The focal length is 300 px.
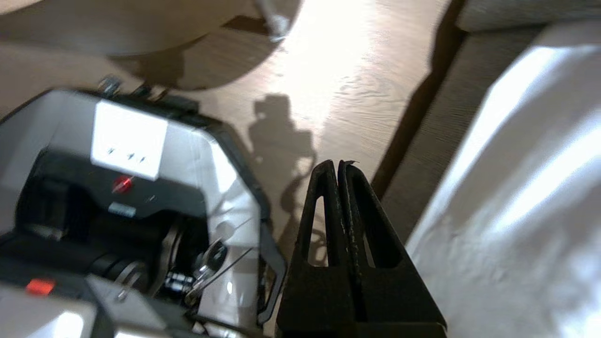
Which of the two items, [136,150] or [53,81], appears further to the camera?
[53,81]

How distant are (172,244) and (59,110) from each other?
30.8 cm

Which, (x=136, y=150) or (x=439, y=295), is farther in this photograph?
(x=136, y=150)

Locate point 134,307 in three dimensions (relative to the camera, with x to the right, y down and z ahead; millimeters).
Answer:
(-171, 140, 309)

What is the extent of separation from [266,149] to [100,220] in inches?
15.47

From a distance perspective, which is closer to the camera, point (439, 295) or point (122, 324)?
point (122, 324)

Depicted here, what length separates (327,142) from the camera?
78.1 cm

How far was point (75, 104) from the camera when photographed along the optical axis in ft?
1.60

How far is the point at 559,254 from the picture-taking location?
0.26 m

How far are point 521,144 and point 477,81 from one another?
0.616ft

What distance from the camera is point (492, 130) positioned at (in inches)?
15.08

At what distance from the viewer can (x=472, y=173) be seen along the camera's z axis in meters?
0.39

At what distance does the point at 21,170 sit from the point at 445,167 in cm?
72.0

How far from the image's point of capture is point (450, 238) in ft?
1.29

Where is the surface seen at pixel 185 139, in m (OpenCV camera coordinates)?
(-0.191, -0.050, 0.496)

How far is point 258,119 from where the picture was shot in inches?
30.26

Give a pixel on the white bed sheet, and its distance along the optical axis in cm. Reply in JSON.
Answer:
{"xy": [517, 188], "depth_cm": 31.4}

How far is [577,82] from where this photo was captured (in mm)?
294
